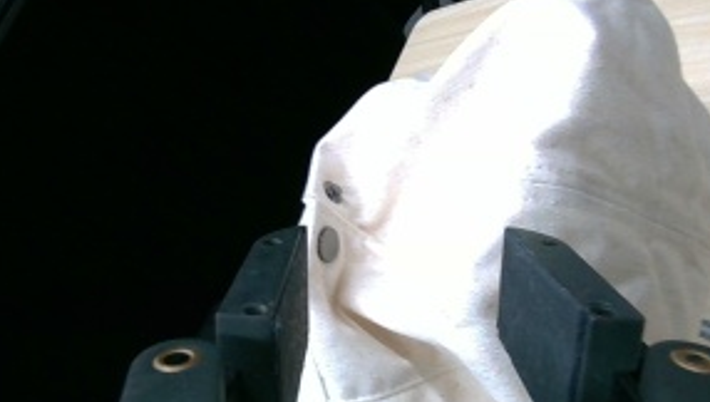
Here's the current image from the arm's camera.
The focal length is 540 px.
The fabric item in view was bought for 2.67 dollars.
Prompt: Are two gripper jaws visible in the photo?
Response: Yes, one jaw is visible on each side.

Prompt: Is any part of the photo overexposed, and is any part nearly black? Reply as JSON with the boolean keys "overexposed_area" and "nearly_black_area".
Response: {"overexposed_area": true, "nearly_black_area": true}

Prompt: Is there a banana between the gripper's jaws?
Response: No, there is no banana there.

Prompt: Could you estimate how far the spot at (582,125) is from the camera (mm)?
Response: 156

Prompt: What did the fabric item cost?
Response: 2.67 dollars

